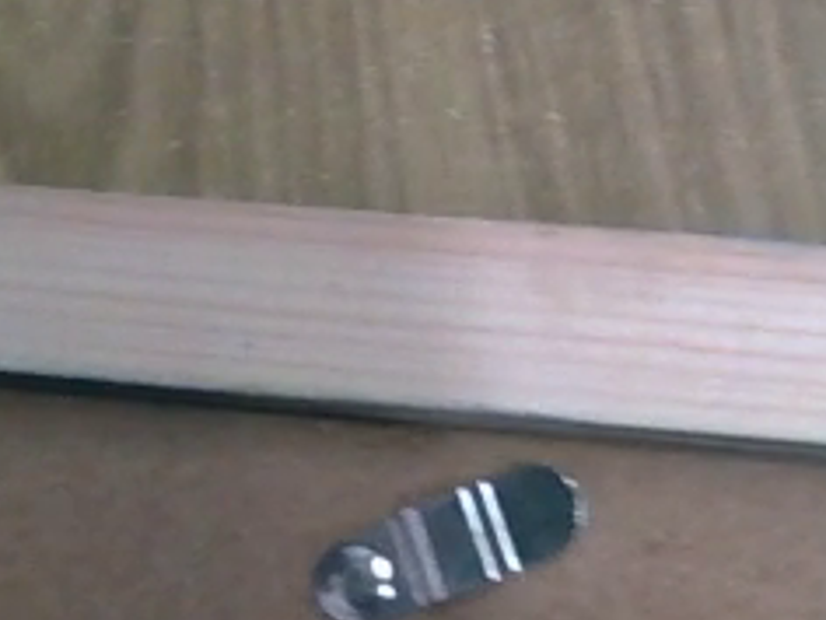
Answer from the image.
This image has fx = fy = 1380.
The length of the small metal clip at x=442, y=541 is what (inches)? I'd put the small metal clip at x=442, y=541 at 0.9 in.
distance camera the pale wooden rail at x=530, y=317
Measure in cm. It's about 10.3 cm away.
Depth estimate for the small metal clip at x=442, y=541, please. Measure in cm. Its depth is about 11.0 cm.
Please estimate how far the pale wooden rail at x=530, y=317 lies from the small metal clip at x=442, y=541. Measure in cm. Looks like 2.1 cm.
